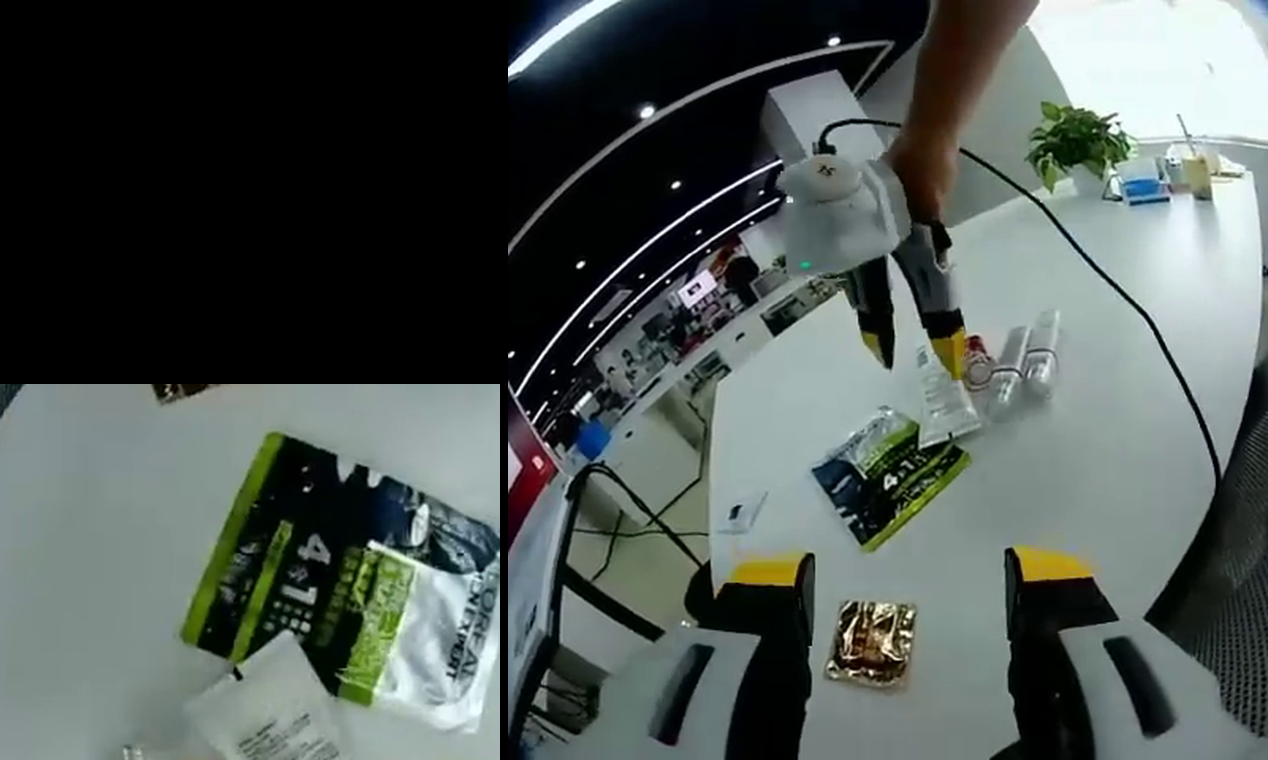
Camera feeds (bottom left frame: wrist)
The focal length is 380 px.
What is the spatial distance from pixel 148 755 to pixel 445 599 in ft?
0.579

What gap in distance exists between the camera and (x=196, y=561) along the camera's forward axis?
19.0 centimetres

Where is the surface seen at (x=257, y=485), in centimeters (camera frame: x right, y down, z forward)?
(0.3, -4.5, 19.6)

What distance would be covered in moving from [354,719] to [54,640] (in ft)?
0.534

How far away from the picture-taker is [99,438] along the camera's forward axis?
0.203 m

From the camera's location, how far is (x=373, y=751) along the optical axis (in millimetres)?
172

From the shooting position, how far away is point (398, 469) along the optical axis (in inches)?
7.82

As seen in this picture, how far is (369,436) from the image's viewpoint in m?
0.202

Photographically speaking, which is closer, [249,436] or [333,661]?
[333,661]

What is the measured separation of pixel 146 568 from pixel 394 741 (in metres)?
0.155

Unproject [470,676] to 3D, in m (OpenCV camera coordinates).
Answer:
(0.119, 0.056, 0.177)

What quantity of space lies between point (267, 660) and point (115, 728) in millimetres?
87

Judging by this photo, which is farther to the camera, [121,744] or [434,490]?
[434,490]

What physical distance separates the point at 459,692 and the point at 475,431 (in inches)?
6.53

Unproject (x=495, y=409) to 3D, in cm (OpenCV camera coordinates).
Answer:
(16.3, -11.9, 20.8)

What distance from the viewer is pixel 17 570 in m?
0.191

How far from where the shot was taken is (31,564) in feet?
0.627

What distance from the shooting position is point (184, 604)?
0.186 meters

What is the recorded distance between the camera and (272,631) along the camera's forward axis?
0.182m

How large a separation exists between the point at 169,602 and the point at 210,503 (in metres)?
0.054
